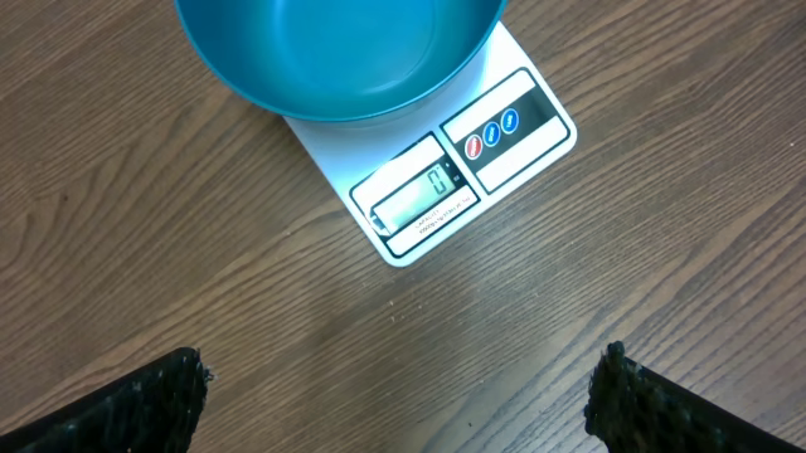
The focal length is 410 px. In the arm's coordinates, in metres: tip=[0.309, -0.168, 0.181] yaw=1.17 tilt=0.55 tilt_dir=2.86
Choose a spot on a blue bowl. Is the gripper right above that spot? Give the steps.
Blue bowl: pixel (331, 61)
Where the gripper would land: (422, 300)
Offset right in the picture ≈ -0.058 m
Offset up in the picture ≈ 0.155 m
Picture right, in the arm's axes = (cos(yaw), sin(yaw)) = (cos(1.17), sin(1.17)) = (0.390, 0.921)
Picture up, in the arm's axes = (-sin(yaw), cos(yaw)) = (-0.921, 0.390)
Move = offset right × picture right + offset up × picture up = -0.058 × (0.390, 0.921) + 0.155 × (-0.921, 0.390) = (-0.165, 0.007) m
Goal = tip + move = (0.309, -0.168) + (-0.165, 0.007) = (0.144, -0.161) m
Distance to move = √((-0.165)² + 0.007²) = 0.165 m
Lined up (within 0.02 m)? 0.165 ≥ 0.02, so no
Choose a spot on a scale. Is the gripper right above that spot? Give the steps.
Scale: pixel (423, 164)
Where the gripper would land: (422, 300)
Offset right in the picture ≈ 0.001 m
Offset up in the picture ≈ 0.088 m
Picture right, in the arm's axes = (cos(yaw), sin(yaw)) = (cos(1.17), sin(1.17)) = (0.390, 0.921)
Picture up, in the arm's axes = (-sin(yaw), cos(yaw)) = (-0.921, 0.390)
Move = offset right × picture right + offset up × picture up = 0.001 × (0.390, 0.921) + 0.088 × (-0.921, 0.390) = (-0.081, 0.035) m
Goal = tip + move = (0.309, -0.168) + (-0.081, 0.035) = (0.228, -0.133) m
Distance to move = √((-0.081)² + 0.035²) = 0.088 m
Lined up (within 0.02 m)? 0.088 ≥ 0.02, so no
